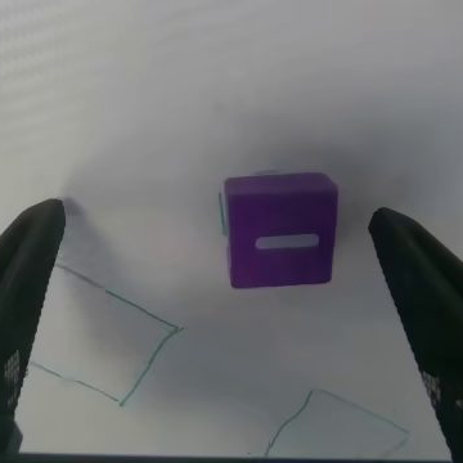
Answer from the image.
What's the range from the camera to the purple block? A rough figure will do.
roughly 0.11 m

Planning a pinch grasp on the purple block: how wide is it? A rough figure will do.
roughly 0.03 m

